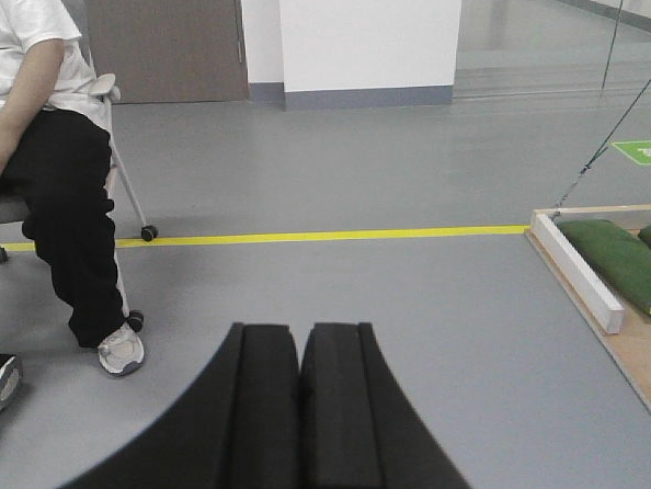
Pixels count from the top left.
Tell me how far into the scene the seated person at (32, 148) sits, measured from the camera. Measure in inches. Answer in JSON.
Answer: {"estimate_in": 45.5}
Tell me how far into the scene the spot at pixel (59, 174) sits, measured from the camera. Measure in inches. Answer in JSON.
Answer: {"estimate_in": 44.0}
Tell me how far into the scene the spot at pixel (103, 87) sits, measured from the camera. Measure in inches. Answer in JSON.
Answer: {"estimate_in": 54.5}
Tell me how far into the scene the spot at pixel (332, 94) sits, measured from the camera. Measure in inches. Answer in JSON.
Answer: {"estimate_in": 120.8}
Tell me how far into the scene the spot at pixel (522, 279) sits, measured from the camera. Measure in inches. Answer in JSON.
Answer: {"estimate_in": 65.0}
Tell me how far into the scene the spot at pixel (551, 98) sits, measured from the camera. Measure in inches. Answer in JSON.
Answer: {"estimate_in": 122.8}
